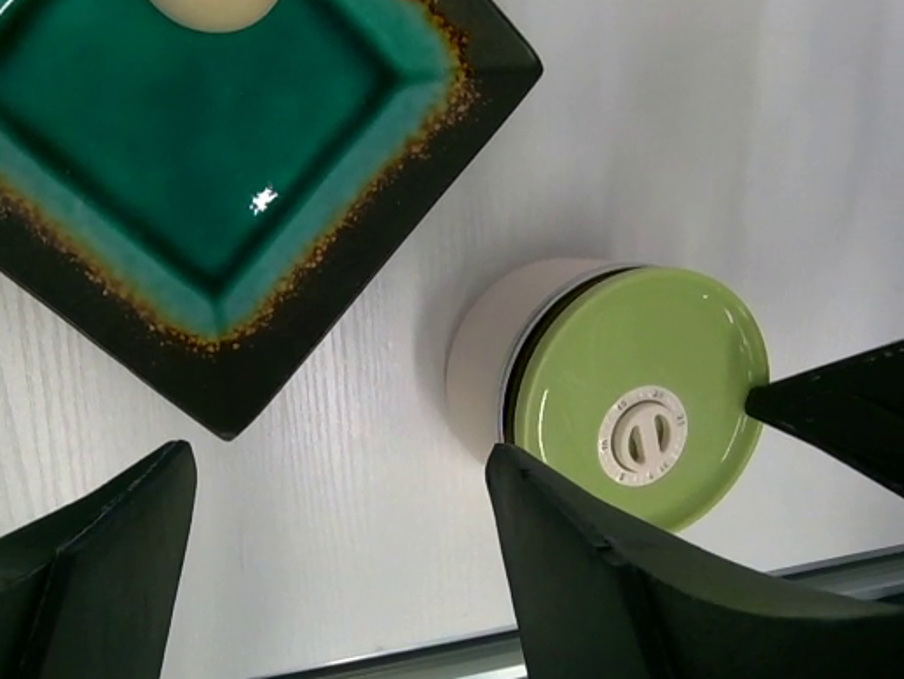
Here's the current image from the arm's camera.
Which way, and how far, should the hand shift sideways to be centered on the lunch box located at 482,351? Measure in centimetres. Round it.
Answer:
6 cm to the right.
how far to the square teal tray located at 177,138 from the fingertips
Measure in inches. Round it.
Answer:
7 in.
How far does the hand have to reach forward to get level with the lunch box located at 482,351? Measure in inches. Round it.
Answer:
5 in.
